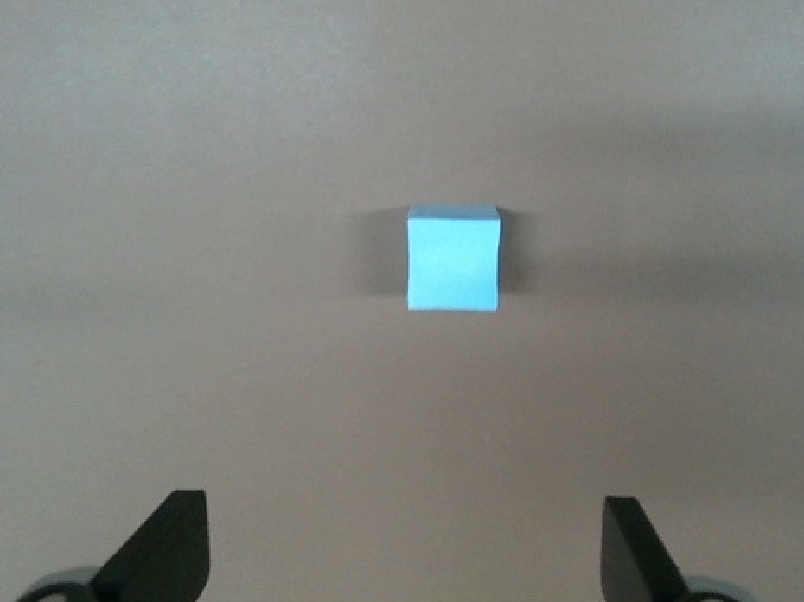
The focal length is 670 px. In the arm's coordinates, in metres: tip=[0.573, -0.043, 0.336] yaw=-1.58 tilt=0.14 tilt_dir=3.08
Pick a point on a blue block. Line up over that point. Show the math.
Blue block: at (452, 239)
Where the gripper would land: (434, 279)
Error right in the picture ≈ 0.012 m
Error up in the picture ≈ 0.026 m
Picture right, in the arm's axes = (cos(yaw), sin(yaw)) = (cos(-1.58), sin(-1.58)) = (-0.009, -1.000)
Picture up, in the arm's axes = (-sin(yaw), cos(yaw)) = (1.000, -0.009)
Move = error right × picture right + error up × picture up = 0.012 × (-0.009, -1.000) + 0.026 × (1.000, -0.009) = (0.026, -0.012) m
New position = tip + move = (0.573, -0.043) + (0.026, -0.012) = (0.599, -0.055) m
Distance to move = √(0.026² + (-0.012)²) = 0.029 m
Already lined up (within 0.02 m)? 0.029 ≥ 0.02, so no
